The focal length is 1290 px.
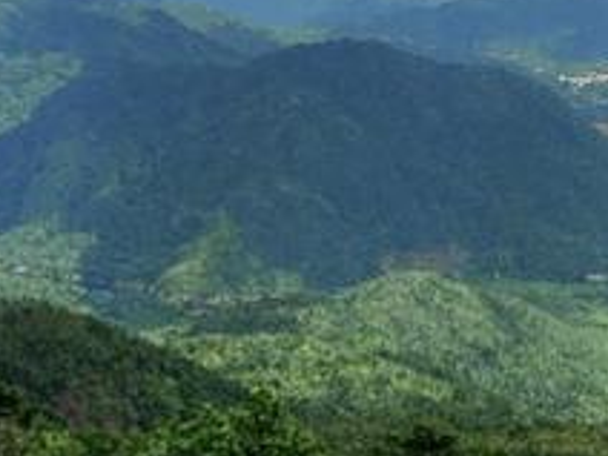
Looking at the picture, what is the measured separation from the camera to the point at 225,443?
30646mm

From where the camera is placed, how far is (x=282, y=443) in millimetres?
30880

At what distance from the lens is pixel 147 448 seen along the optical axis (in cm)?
3658

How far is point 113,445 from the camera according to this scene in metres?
43.3

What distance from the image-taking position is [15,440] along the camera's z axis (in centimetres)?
5167

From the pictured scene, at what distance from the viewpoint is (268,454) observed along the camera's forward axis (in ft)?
101
